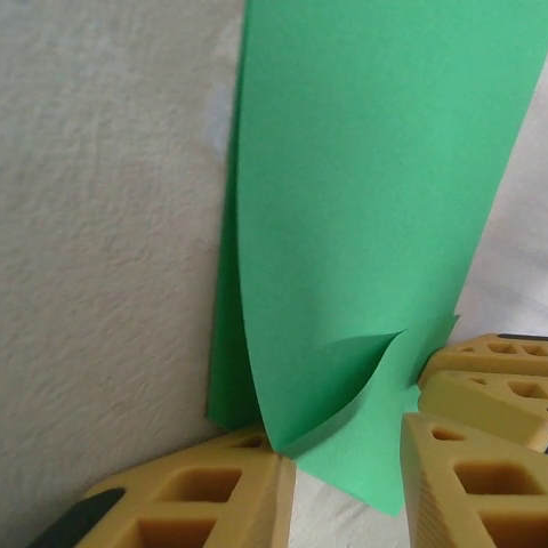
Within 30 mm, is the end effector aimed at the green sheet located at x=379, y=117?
no
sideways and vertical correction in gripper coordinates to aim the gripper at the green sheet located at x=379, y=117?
6 mm right; 61 mm up
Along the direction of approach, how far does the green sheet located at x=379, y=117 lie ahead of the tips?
~19 mm
